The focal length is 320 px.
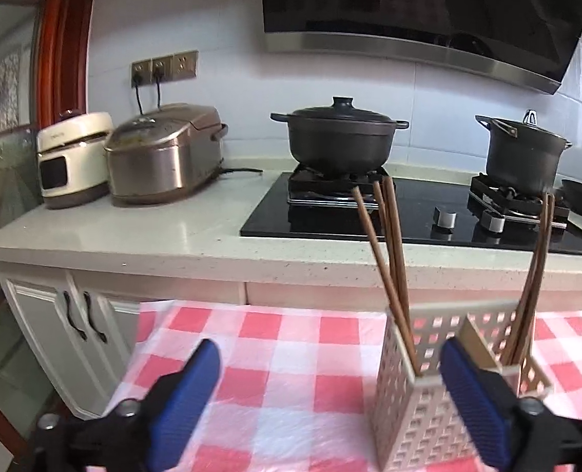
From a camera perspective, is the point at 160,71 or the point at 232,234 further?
the point at 160,71

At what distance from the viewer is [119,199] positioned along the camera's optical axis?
2.231 feet

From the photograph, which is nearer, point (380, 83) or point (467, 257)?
point (467, 257)

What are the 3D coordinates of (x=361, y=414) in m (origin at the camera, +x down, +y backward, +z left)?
(0.192, -0.297, -0.072)

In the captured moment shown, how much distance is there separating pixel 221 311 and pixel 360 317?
0.216 m

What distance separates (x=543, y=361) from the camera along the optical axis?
32.4cm

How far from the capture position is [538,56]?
59.8 centimetres

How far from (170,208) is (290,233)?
309mm

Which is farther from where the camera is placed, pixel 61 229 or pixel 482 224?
pixel 61 229

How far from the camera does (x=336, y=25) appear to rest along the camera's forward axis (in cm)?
69.6

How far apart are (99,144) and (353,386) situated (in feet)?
2.751

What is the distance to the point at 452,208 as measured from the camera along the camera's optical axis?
2.093ft

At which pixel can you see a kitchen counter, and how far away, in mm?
(125, 235), 533 mm

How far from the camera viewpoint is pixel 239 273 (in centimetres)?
44.9

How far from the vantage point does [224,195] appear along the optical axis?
0.734 meters

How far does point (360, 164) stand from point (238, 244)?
0.983 feet

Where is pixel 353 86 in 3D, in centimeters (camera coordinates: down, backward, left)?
(-45.6, -87.1, -17.7)

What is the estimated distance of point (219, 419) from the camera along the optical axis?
11.63 inches
